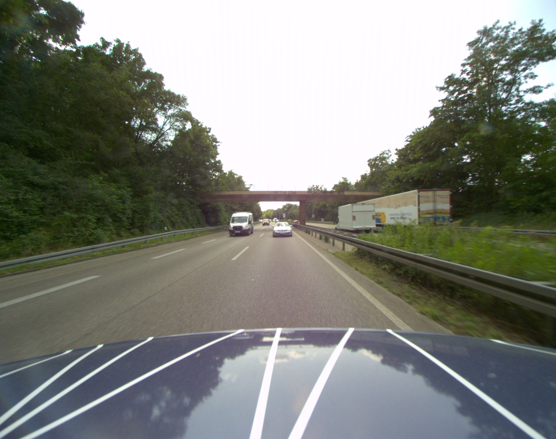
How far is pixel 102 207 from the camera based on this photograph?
14.5m

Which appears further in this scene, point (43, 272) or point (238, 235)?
point (238, 235)

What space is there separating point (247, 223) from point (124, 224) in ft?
33.4

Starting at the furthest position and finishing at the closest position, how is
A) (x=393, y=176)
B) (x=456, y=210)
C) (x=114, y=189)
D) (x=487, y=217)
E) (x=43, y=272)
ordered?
(x=393, y=176)
(x=487, y=217)
(x=114, y=189)
(x=456, y=210)
(x=43, y=272)

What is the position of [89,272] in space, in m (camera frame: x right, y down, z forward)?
(-6.73, 1.88, 7.67)

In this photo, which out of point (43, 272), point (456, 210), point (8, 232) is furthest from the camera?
point (456, 210)

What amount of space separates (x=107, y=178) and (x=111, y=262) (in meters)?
11.0

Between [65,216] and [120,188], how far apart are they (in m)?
6.67

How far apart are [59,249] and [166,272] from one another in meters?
8.32

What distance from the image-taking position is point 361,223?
56.4 ft

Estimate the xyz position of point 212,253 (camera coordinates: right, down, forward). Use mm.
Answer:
(-3450, 1778, 11179)

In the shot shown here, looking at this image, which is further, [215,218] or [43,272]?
[215,218]

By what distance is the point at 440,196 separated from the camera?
48.9ft

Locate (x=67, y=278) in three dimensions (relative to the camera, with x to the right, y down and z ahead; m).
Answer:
(-6.67, 1.88, 6.81)

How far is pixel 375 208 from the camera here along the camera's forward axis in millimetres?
17429

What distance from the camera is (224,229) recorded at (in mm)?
34360

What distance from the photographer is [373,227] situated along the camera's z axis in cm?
1720

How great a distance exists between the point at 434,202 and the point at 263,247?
12484mm

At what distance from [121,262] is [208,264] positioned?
4254mm

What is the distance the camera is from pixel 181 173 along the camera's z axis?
31682 millimetres

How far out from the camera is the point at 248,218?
75.9ft

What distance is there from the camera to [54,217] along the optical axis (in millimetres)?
11849

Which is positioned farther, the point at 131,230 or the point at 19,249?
the point at 131,230
